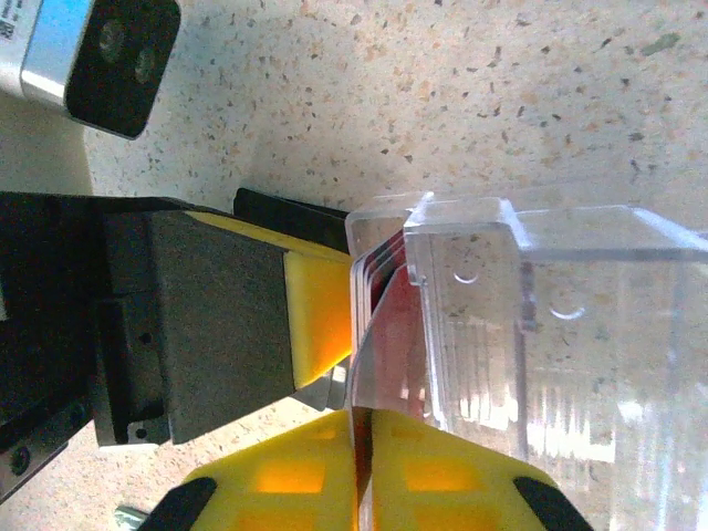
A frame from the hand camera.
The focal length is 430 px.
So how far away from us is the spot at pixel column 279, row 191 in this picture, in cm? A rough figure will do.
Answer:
16 cm
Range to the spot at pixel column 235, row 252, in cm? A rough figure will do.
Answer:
10 cm
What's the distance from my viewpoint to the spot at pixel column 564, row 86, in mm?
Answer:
115 mm
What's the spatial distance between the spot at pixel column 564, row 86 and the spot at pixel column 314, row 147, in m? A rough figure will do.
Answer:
0.08 m
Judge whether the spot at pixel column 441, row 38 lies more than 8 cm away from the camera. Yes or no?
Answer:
yes
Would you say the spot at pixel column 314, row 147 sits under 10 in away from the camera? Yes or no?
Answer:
yes
